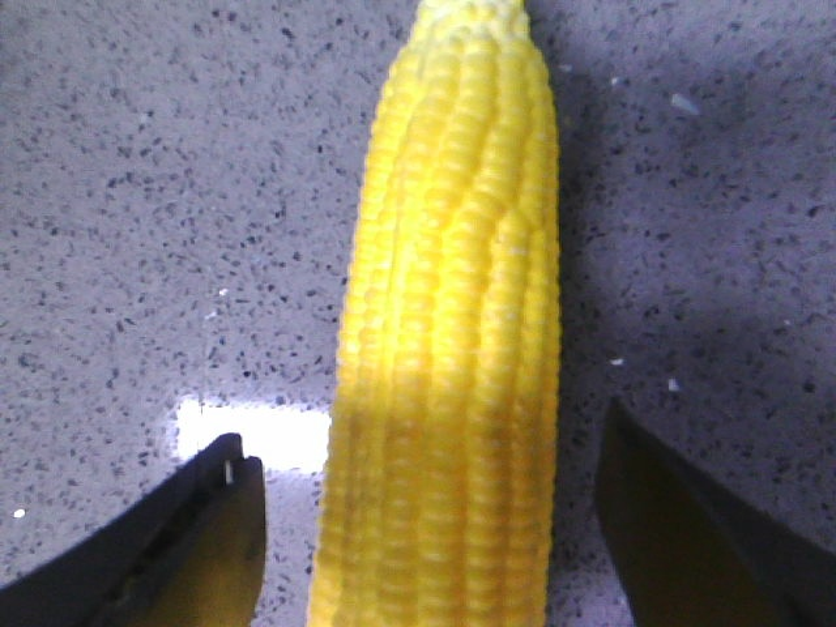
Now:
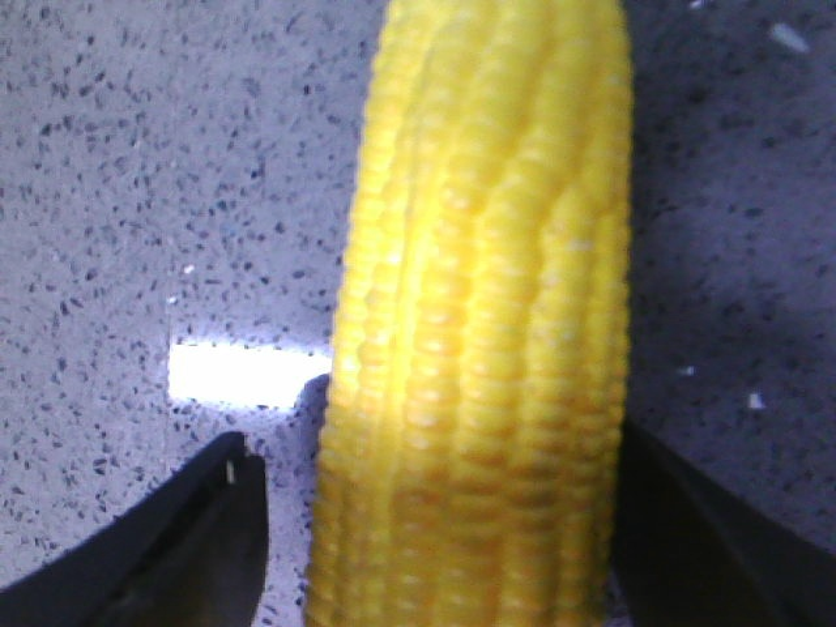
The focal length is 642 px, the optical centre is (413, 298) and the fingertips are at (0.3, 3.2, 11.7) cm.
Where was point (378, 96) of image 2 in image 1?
[375, 150]
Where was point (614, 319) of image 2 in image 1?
[546, 307]
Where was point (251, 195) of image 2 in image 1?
[274, 231]
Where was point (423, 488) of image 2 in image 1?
[407, 431]
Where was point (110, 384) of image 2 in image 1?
[155, 388]
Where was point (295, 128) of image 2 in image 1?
[310, 178]
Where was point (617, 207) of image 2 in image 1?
[546, 226]
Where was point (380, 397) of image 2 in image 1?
[375, 367]
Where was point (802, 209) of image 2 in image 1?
[700, 233]
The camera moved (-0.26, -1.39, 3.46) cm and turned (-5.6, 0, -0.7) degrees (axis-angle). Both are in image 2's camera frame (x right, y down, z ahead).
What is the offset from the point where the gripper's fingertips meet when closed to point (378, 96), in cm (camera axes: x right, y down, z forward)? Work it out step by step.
Same point in image 1: (375, 150)
Lens distortion: small
Corrected for the turn = (375, 150) rotated by (5.6, 0, 0.7) degrees = (376, 82)
Shift in y = 82 − 96 = -14 px
Pixels from centre = 82 − 298 = -216 px
Depth = (focal length × move down − pixels from centre × move ahead) / shift = (642 × (-1.39) − (-216) × 3.46) / (-14) = (-892.38 − (-747.36)) / (-14) = -145.02 / (-14) = 10.4 cm
Right of the camera = (x − centre x) × depth / focal length = (378 − 413) × 10.4 / 642 = -0.6 cm
Down from the camera = (y − centre y) × depth / focal length = (96 − 298) × 10.4 / 642 = -3.3 cm
From the fingertips = (right, down, depth) − fingertips = (-0.6, -3.3, 10.4) − (0.3, 3.2, 11.7) = (-0.9, -6.5, -1.3) cm
Between the fingers? no
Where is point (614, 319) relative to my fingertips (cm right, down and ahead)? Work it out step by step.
Same point in image 1: (546, 307)
Lens distortion: small
Corrected for the turn = (546, 307) rotated by (5.6, 0, 0.7) degrees = (547, 246)
Shift in y = 246 − 319 = -73 px
Pixels from centre = 246 − 298 = -52 px
Depth = (focal length × move down − pixels from centre × move ahead) / shift = (642 × (-1.39) − (-52) × 3.46) / (-73) = (-892.38 − (-179.92)) / (-73) = -712.46 / (-73) = 9.8 cm
Right of the camera = (x − centre x) × depth / focal length = (614 − 413) × 9.8 / 642 = 3.1 cm
Down from the camera = (y − centre y) × depth / focal length = (319 − 298) × 9.8 / 642 = 0.3 cm
From the fingertips = (right, down, depth) − fingertips = (3.1, 0.3, 9.8) − (0.3, 3.2, 11.7) = (2.8, -2.9, -1.9) cm
Between the fingers? no
